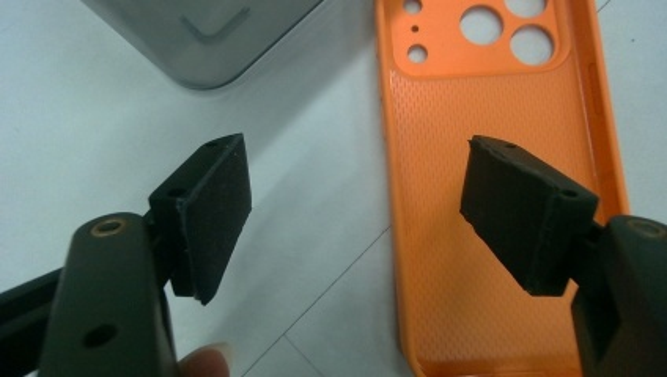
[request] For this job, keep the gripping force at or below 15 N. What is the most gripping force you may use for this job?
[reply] 15 N
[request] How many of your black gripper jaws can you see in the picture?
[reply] Two
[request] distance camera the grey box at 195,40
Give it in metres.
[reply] 0.114
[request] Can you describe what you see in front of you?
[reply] I see a pale surface with thin dark lines, with an orange phone case lying on the right and part of a grey plastic container at the top left. My black gripper jaws come in from both sides, and a fingertip shows at the bottom edge.
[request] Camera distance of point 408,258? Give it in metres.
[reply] 0.118
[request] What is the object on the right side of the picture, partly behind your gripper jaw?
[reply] It is an orange phone case with round camera cutouts.
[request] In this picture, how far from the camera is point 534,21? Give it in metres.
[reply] 0.130
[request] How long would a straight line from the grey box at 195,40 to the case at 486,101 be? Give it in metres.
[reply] 0.105
